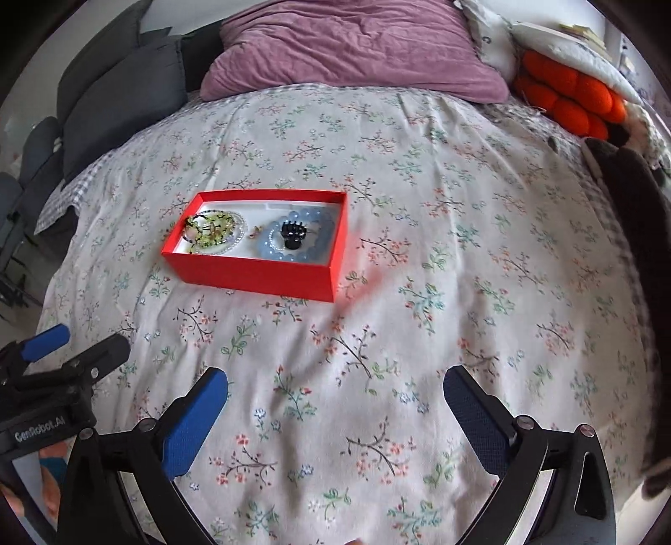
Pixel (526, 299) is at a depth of 219 mm.
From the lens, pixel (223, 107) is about 412 mm away.
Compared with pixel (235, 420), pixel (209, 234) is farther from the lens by 50 mm.
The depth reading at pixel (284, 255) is 223 mm.
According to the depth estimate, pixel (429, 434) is 173 mm from the camera.
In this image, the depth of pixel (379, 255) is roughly 263 mm.
